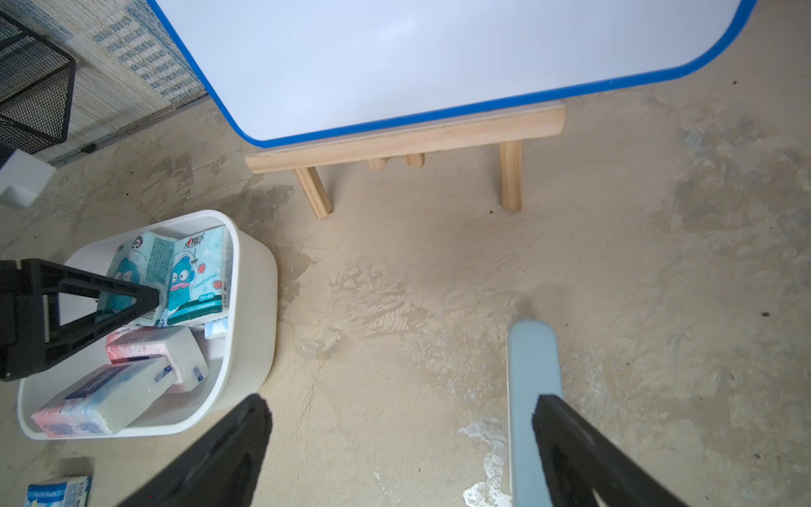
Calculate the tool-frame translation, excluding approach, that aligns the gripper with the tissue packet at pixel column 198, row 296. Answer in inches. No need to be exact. In the gripper frame, pointing the fingers straight at the tissue packet at pixel column 198, row 296 calls for a shift of 7 inches to the left and 2 inches down.
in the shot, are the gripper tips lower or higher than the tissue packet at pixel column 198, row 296 In the shot, the gripper tips appear lower than the tissue packet at pixel column 198, row 296.
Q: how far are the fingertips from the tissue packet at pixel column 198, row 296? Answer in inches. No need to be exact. Around 9 inches to the tissue packet at pixel column 198, row 296.
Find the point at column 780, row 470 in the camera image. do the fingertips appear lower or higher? The fingertips are higher in the camera image.
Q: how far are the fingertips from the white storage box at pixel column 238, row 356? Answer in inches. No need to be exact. Around 7 inches to the white storage box at pixel column 238, row 356.
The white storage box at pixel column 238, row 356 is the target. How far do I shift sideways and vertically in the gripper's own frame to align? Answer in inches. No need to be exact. Aligning the claw with the white storage box at pixel column 238, row 356 in the tool frame takes 5 inches to the left and 3 inches down.
